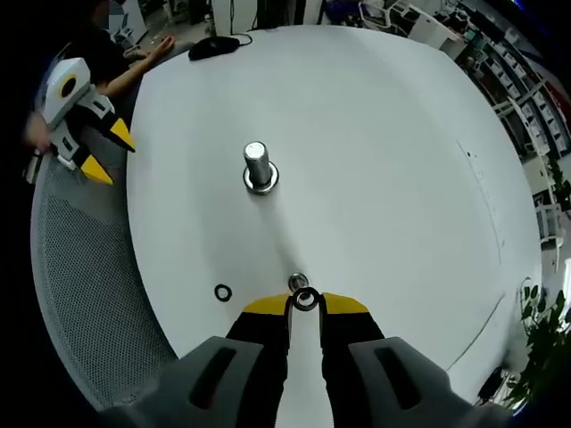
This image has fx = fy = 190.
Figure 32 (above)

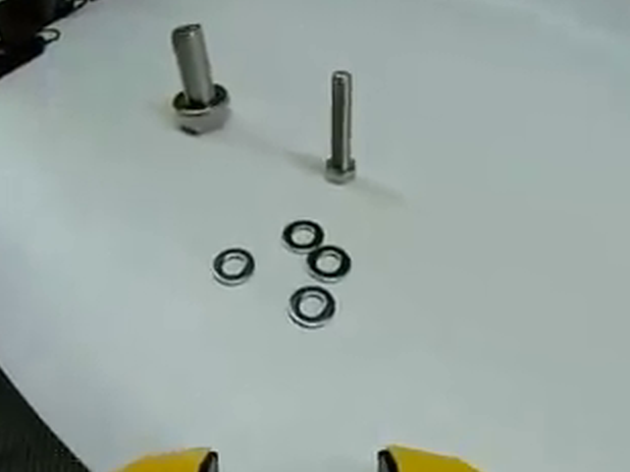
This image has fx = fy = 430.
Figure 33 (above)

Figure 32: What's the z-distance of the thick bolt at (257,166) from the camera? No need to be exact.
151 millimetres.
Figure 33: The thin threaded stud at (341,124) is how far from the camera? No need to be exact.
207 millimetres.
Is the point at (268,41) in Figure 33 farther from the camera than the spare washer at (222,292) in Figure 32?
Yes.
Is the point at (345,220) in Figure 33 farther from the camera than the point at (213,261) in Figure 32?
Yes.
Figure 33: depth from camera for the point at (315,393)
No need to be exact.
155 millimetres.
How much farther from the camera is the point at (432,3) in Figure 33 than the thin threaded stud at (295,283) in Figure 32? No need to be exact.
255 millimetres.
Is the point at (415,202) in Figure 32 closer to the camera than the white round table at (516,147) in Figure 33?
Yes.
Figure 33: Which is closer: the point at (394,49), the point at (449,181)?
The point at (449,181).
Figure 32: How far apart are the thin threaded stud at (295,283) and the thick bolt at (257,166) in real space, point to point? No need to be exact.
119 millimetres.
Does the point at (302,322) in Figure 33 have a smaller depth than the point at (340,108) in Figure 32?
Yes.
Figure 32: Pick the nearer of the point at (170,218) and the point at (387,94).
The point at (170,218).
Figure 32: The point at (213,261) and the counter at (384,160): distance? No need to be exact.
241 millimetres.
